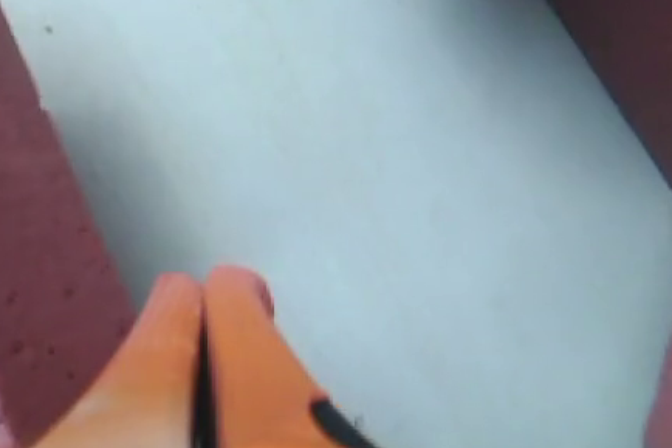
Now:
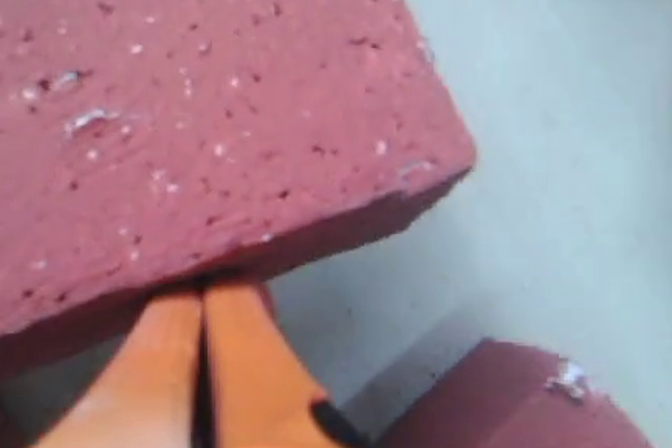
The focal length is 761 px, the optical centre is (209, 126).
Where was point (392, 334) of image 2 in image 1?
out of view
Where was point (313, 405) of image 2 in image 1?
on the gripper
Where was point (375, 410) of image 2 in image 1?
out of view
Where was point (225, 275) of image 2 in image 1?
on the gripper
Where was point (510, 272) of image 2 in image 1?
out of view
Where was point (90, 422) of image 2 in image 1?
on the gripper
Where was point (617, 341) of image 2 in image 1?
out of view
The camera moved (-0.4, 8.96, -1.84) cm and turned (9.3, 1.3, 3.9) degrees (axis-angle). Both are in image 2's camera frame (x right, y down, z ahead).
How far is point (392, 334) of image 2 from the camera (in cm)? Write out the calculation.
Same point in image 1: out of view, so can't triangulate
Depth by eye ≈ 17.8 cm
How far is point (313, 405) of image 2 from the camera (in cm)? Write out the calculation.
Same point in image 1: it moves with the camera, so can't triangulate
Depth by eye ≈ 8.1 cm
